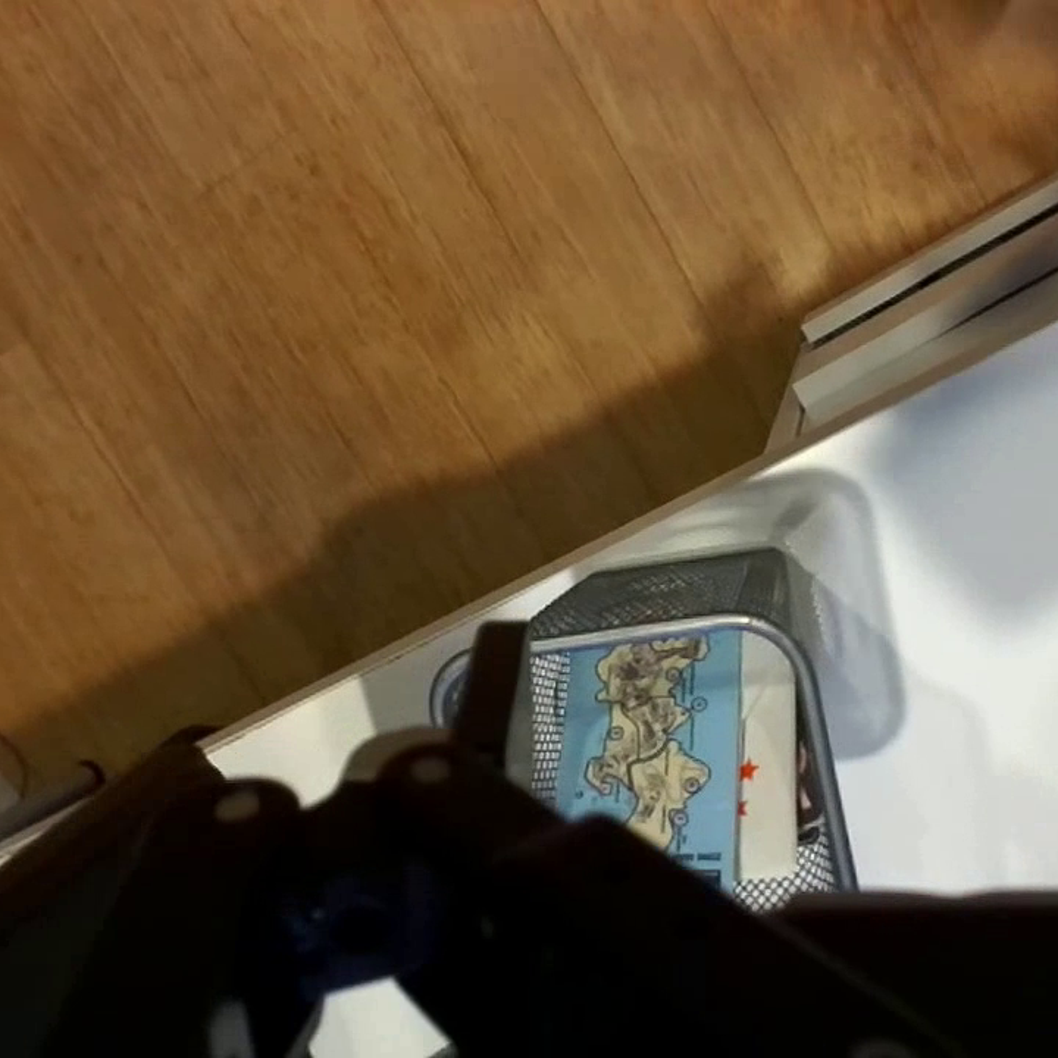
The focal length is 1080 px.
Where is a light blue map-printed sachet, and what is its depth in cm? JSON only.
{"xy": [653, 688], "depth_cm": 31.1}
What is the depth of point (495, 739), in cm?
12.5
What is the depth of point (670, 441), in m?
1.134
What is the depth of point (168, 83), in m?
1.150
